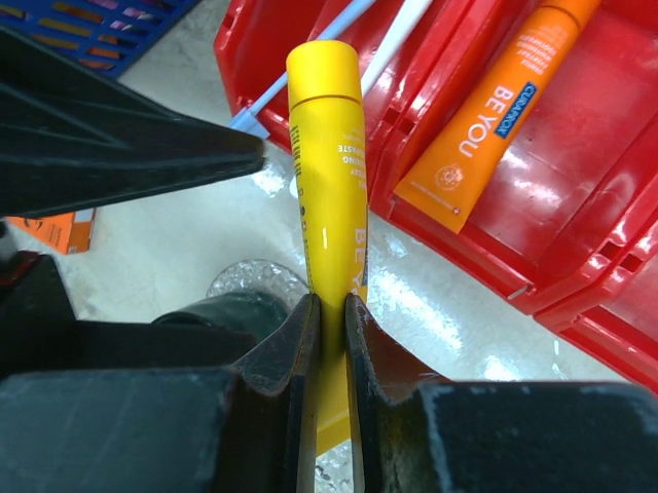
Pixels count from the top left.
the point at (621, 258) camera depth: 0.180 metres
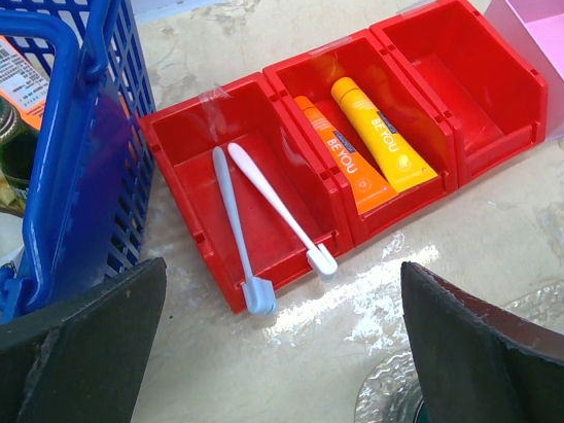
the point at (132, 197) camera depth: 0.341 metres
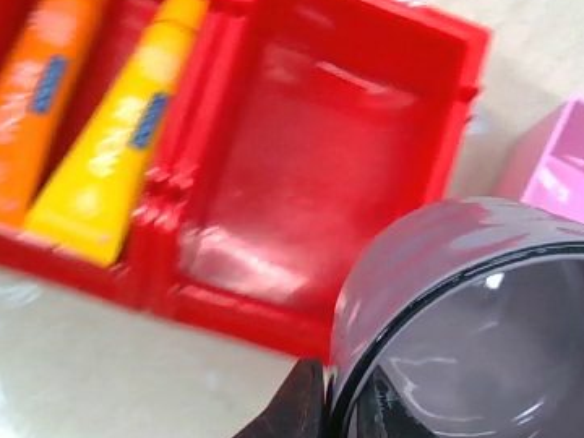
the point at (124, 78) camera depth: 0.338 metres
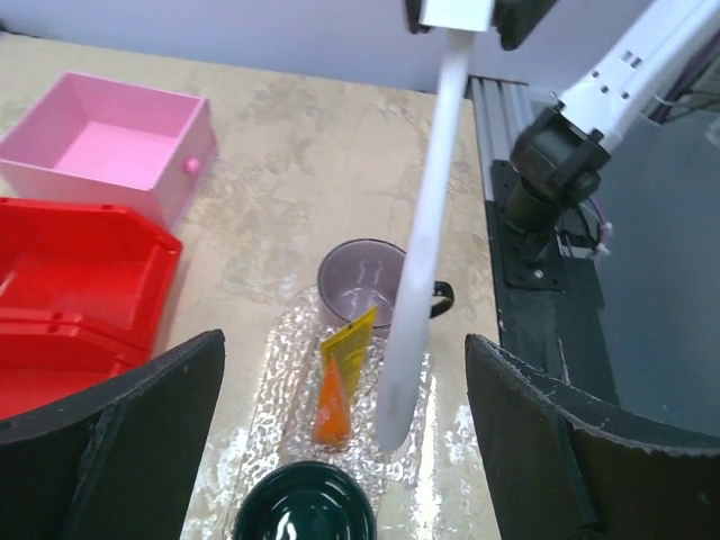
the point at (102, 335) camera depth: 0.347 metres
